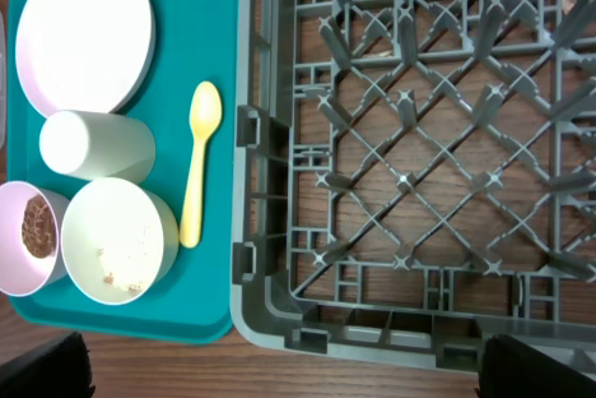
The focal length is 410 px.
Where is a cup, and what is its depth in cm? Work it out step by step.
Location: (97, 146)
Edges: (95, 178), (99, 113)
Span in pixels = √((99 − 95)² + (178 − 113)²) = 65 px
Physical span ≈ 6.0 cm
Depth = focal length × physical span / span in pixels = 410 × 6.0 / 65 = 37.8 cm
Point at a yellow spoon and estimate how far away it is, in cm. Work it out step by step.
Location: (206, 105)
Edges: (184, 245), (211, 83)
Span in pixels = √((211 − 184)² + (245 − 83)²) = 164 px
Physical span ≈ 15.9 cm
Depth = focal length × physical span / span in pixels = 410 × 15.9 / 164 = 39.8 cm
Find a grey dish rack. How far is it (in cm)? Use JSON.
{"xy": [424, 333], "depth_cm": 28.3}
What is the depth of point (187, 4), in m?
0.419
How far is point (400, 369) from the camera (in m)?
0.347
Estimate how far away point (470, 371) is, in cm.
23.8
